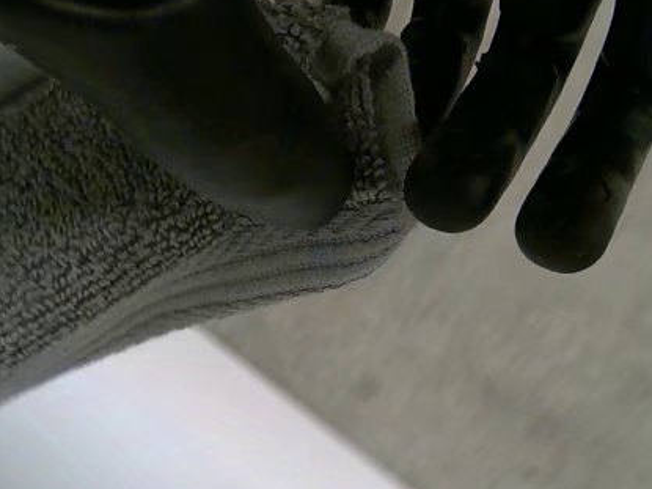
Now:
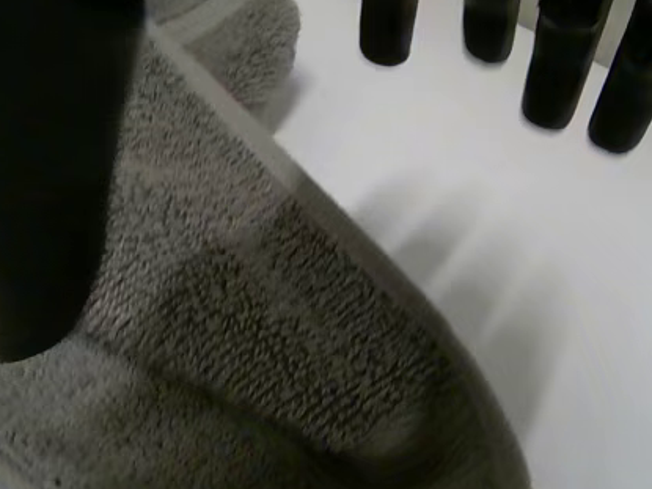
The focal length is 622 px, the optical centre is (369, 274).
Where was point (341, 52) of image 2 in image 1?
[154, 474]
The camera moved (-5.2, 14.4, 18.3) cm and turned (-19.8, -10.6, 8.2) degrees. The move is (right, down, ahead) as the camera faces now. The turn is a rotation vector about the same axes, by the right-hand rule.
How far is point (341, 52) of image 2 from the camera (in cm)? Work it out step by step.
Same point in image 1: (154, 474)
Lens distortion: small
Without the rotation = (154, 474) rotated by (19.8, 10.6, -8.2) degrees = (298, 267)
Parallax in y = 267 − 52 = 215 px
Pixels from centre = 267 − 274 = -7 px
Depth = (focal length × move down − pixels from centre × move ahead) / parallax = (622 × 14.4 − (-7) × 18.3) / 215 = (8956.8 − (-128.1)) / 215 = 9084.9 / 215 = 42.3 cm
